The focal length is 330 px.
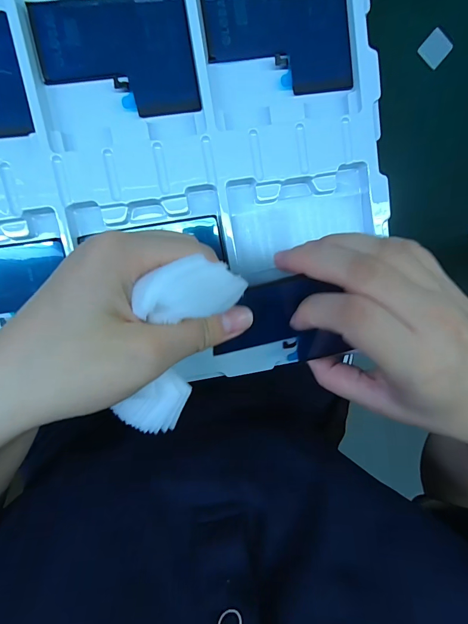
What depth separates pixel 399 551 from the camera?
0.18 m

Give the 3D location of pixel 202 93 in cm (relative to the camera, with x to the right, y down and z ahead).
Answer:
(-1.9, -13.3, 20.6)

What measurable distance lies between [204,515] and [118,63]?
271 millimetres

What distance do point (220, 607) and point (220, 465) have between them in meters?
0.08

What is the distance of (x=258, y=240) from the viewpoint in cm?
22.1

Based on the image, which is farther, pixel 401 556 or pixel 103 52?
pixel 103 52

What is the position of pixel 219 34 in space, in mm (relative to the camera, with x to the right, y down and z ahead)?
(-9, -169, 206)

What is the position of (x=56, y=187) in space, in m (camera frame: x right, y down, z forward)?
(-0.107, -0.076, 0.206)

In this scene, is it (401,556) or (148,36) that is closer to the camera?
(401,556)

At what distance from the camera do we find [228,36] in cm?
20.6

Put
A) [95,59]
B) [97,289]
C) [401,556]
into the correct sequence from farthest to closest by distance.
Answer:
[95,59] > [401,556] > [97,289]

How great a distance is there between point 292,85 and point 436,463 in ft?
1.03

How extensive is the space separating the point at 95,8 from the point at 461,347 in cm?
27.6

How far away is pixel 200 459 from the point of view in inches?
8.93

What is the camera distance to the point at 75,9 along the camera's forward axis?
0.653 ft

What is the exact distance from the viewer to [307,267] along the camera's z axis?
16.7 centimetres

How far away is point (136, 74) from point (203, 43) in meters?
0.04

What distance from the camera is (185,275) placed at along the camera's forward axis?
5.30 inches

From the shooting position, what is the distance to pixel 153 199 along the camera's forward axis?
21.4cm

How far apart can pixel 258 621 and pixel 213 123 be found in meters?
0.26

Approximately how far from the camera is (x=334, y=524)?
0.18m

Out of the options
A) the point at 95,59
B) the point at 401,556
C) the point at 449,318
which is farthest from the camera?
the point at 95,59

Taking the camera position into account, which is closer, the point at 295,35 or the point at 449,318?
the point at 449,318
